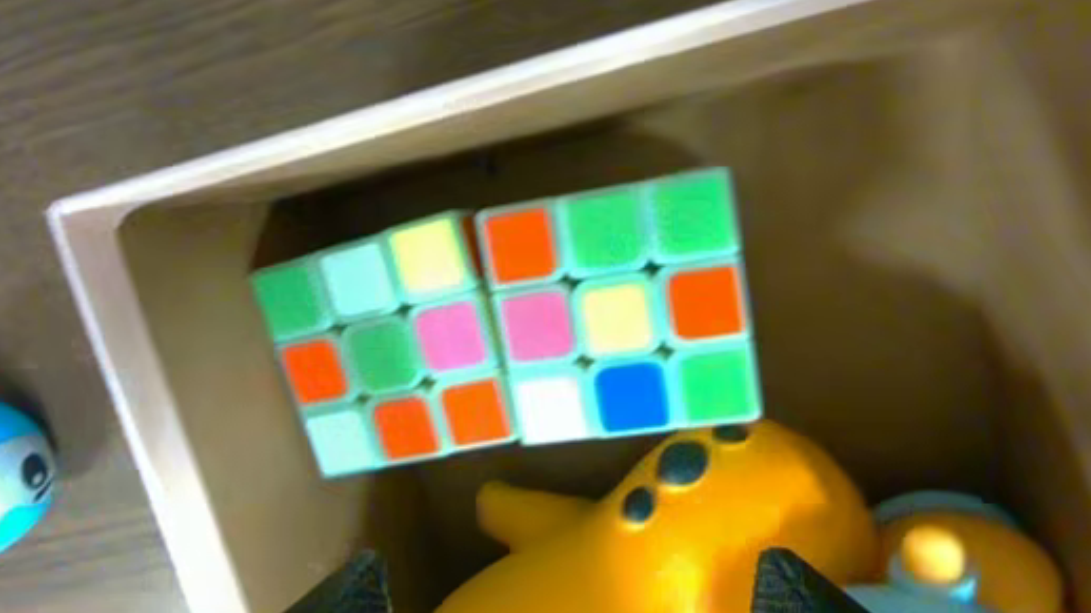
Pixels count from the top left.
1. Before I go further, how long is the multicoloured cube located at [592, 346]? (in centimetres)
11.4 centimetres.
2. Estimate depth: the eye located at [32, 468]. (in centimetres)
24.2 centimetres.
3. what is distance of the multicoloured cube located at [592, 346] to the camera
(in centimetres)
15.6 centimetres.
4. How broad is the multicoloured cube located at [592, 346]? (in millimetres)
55 millimetres.
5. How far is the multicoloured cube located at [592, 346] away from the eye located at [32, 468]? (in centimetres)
22.1 centimetres.
